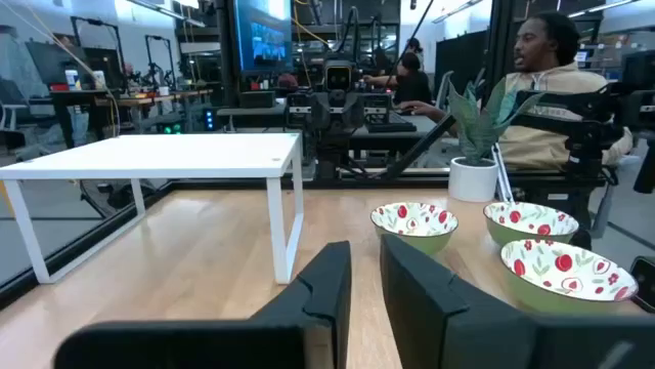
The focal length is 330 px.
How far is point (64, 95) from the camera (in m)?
3.395
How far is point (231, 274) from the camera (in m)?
0.438
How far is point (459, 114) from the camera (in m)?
0.674
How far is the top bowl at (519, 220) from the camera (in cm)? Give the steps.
Physical size ≈ 12.6 cm
Edges: (487, 224), (575, 220)
Apparent size = √((575 − 487)² + (224 − 220)²) = 88 px
Depth = focal length × physical size / apparent size = 330 × 12.6 / 88 = 47.2 cm
